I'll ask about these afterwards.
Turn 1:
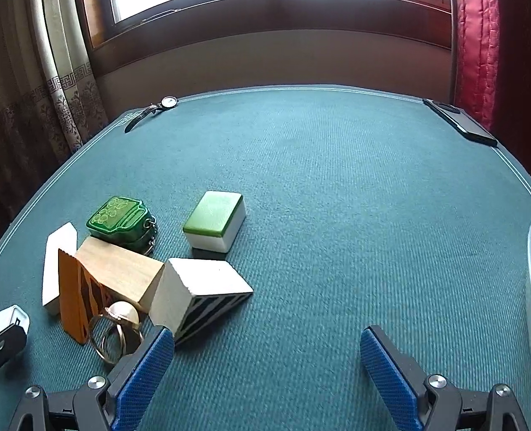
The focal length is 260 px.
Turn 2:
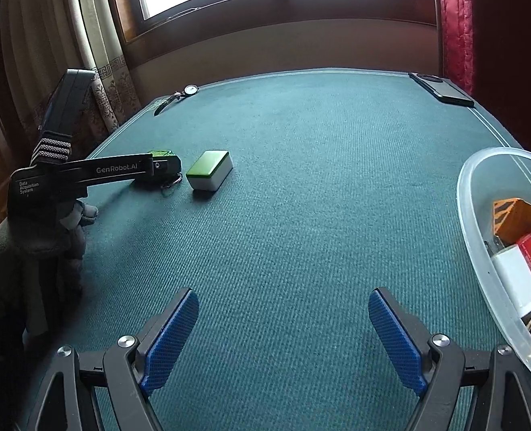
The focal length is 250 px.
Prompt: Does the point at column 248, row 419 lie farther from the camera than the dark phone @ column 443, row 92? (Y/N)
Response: N.

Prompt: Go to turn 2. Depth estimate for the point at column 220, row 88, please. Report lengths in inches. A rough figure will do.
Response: Around 20 inches.

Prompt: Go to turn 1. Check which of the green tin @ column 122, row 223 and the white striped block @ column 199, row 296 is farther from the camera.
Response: The green tin.

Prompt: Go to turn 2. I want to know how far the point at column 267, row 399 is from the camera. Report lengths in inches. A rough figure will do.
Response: Around 4 inches.

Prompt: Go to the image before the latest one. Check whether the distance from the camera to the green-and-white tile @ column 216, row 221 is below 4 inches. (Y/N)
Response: N.

